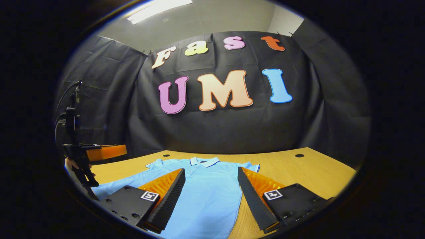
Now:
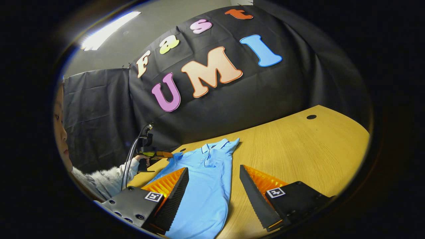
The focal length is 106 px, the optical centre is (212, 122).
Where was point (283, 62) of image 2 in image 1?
[292, 102]
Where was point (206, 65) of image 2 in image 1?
[222, 82]
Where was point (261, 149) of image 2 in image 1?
hidden
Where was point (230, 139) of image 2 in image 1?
[220, 159]
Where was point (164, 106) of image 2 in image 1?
[164, 105]
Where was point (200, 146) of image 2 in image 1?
[187, 157]
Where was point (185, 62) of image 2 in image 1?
[204, 72]
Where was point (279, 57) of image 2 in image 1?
[290, 97]
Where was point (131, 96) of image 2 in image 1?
[136, 83]
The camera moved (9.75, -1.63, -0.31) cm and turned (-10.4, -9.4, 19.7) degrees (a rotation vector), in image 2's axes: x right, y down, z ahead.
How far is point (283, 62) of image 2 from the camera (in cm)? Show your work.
Same point in image 1: (292, 102)
Lens distortion: too large to triangulate
Depth by eye ≈ 44.0 cm
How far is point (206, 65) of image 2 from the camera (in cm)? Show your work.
Same point in image 1: (222, 82)
Lens distortion: too large to triangulate
Depth by eye ≈ 63.1 cm
